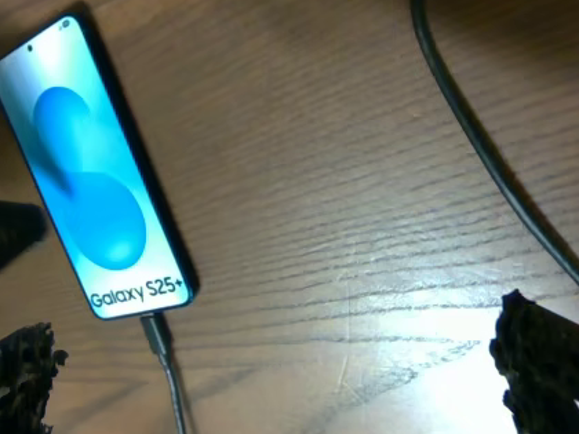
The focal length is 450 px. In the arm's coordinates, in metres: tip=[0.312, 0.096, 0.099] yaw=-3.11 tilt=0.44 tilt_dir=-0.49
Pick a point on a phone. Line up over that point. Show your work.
Phone: at (55, 80)
Where the gripper would land: (351, 219)
Error right in the image ≈ -0.148 m
Error up in the image ≈ 0.061 m
Image right, in the arm's axes = (cos(yaw), sin(yaw)) = (cos(-3.11), sin(-3.11)) = (-1.000, -0.032)
Image up, in the arm's axes = (-sin(yaw), cos(yaw)) = (0.032, -1.000)
Move = error right · image right + error up · image up = -0.148 · (-1.000, -0.032) + 0.061 · (0.032, -1.000) = (0.150, -0.056) m
Goal = tip + move = (0.312, 0.096) + (0.150, -0.056) = (0.462, 0.040) m
Distance to move = √(0.150² + (-0.056)²) = 0.160 m
Lined up before the move (within 0.02 m)? 0.160 ≥ 0.02, so no
